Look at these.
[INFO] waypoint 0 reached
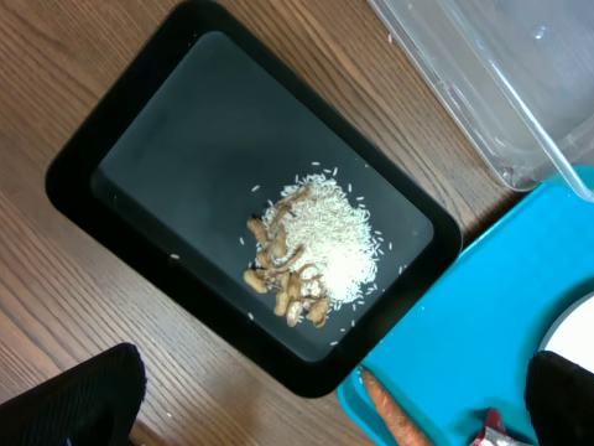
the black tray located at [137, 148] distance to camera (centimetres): 33.5
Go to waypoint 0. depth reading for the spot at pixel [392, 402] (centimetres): 34.6
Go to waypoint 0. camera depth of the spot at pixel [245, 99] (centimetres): 32.4
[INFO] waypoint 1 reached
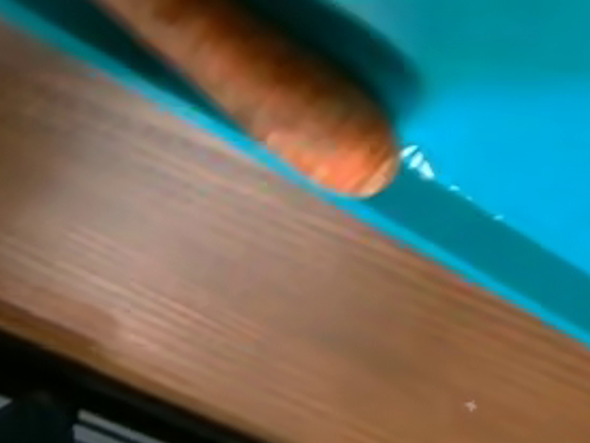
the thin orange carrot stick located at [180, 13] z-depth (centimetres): 16.7
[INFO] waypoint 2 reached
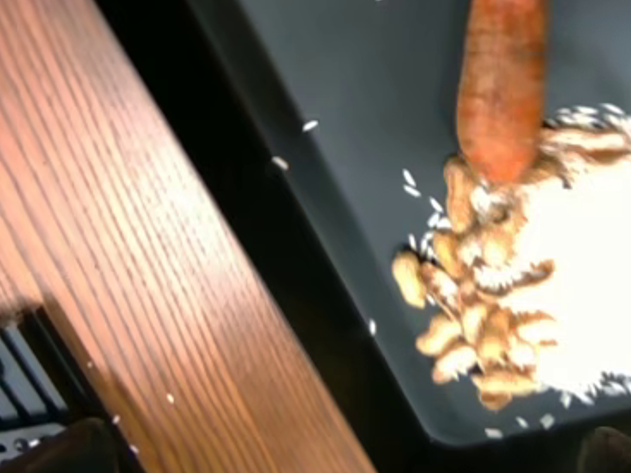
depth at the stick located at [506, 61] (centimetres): 16.0
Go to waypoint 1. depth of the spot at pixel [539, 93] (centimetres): 18.4
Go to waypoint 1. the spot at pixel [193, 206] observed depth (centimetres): 24.5
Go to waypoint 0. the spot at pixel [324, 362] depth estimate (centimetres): 35.3
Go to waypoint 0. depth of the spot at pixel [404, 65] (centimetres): 31.6
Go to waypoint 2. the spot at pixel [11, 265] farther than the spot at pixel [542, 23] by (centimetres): 12.4
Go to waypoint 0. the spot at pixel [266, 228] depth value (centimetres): 33.6
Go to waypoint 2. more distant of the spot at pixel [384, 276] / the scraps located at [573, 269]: spot at pixel [384, 276]
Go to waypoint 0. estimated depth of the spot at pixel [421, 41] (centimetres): 30.7
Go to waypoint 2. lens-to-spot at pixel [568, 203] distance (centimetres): 18.6
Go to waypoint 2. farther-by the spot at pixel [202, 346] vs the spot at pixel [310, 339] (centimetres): 5.7
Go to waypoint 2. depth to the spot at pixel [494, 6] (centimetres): 15.8
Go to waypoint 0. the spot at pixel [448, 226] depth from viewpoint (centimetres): 31.5
